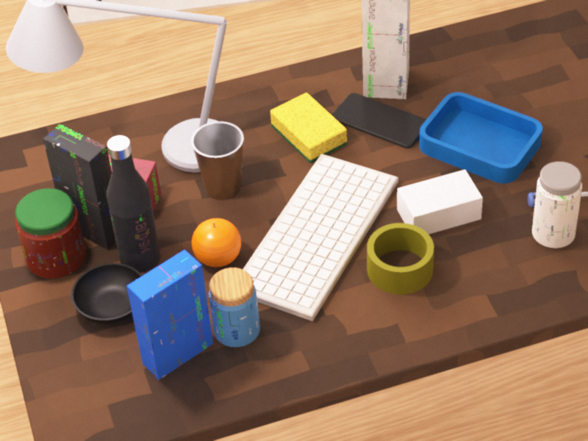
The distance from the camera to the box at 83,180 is 6.5 feet.
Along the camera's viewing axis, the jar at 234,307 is 6.1 feet out.
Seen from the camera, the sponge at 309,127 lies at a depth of 7.2 feet.
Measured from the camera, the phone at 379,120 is 7.3 feet away.
